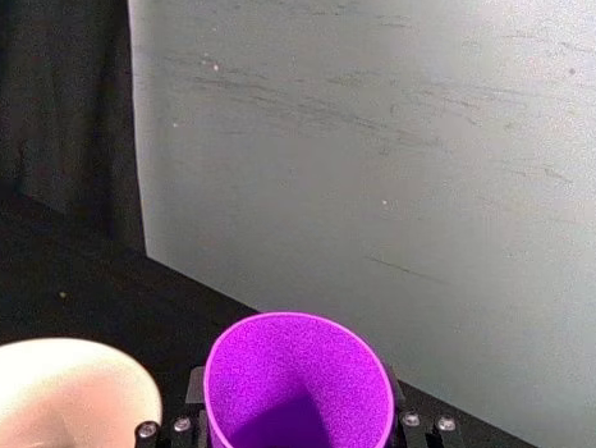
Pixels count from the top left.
Between the spot at pixel (591, 94) and the spot at pixel (490, 193), the one closer to the camera is the spot at pixel (591, 94).
The distance separating the spot at pixel (218, 357) and the spot at pixel (591, 94) is roughly 57.0 centimetres.
The camera's distance to the spot at pixel (138, 272) comes out to 54.2 centimetres.
